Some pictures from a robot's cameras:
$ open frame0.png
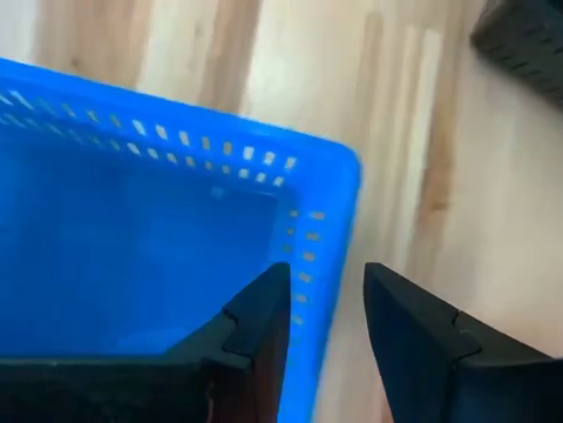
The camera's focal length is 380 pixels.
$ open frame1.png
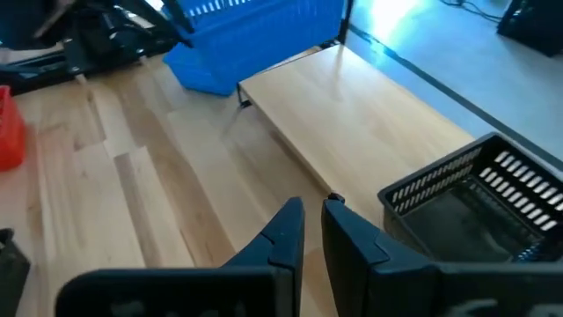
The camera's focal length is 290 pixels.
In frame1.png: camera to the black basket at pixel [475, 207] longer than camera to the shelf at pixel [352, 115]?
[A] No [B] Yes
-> [A] No
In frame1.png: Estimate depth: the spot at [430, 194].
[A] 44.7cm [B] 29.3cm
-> [B] 29.3cm
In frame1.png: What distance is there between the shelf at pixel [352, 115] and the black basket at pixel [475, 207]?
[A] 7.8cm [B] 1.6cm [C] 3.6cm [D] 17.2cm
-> [D] 17.2cm
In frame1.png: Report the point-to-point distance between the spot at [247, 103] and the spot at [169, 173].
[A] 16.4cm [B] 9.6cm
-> [A] 16.4cm
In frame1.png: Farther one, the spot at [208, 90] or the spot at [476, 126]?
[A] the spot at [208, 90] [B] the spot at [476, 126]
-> [B] the spot at [476, 126]
